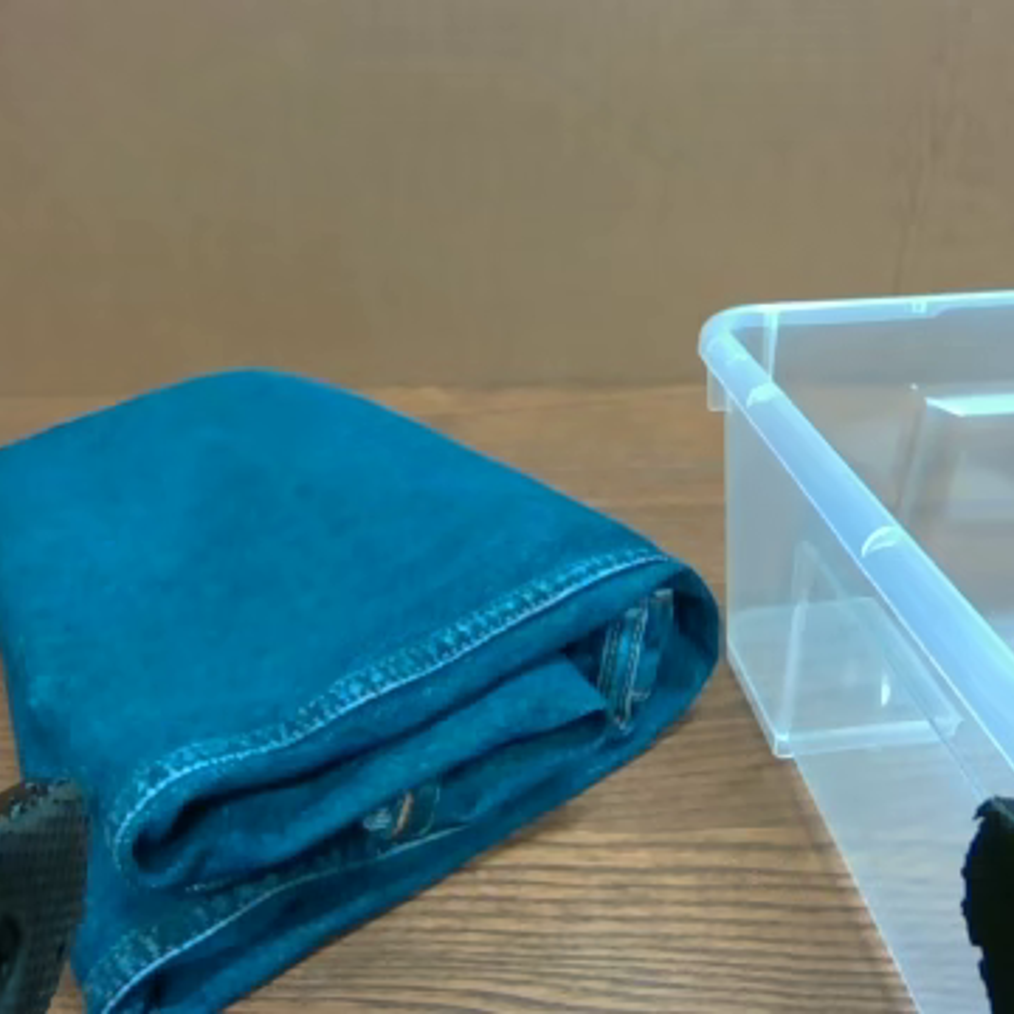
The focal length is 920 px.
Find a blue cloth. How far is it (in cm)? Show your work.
Location: (347, 646)
Opposite edges: (21, 758), (639, 538)
Size in pixels = √((639 - 21)² + (758 - 538)²) = 656 px
Actual size ≈ 20.8 cm
Depth = focal length × actual size / size in pixels = 920 × 20.8 / 656 = 29.2 cm
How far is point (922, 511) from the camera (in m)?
0.36
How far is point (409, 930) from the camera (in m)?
0.27
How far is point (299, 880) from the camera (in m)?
0.25
